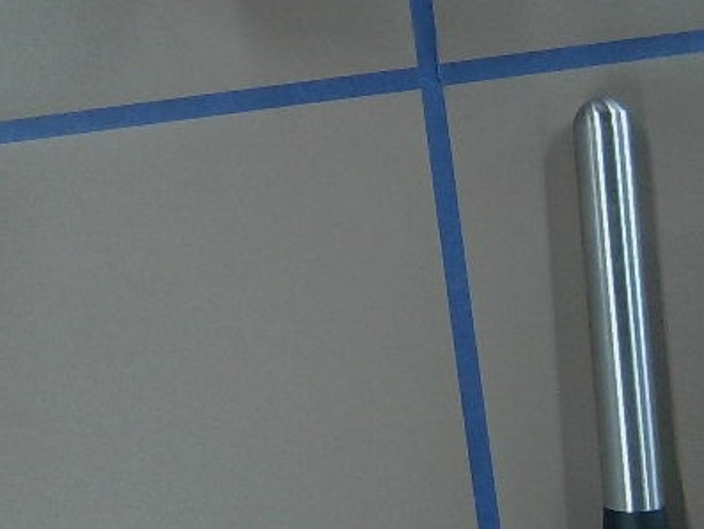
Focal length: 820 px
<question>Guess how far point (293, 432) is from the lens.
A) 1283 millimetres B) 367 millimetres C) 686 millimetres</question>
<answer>B</answer>
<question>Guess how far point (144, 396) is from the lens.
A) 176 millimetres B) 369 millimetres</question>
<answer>B</answer>
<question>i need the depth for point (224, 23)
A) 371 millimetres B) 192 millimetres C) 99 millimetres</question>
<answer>A</answer>
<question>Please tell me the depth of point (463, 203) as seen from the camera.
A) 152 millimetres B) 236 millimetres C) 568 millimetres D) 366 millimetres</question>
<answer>D</answer>
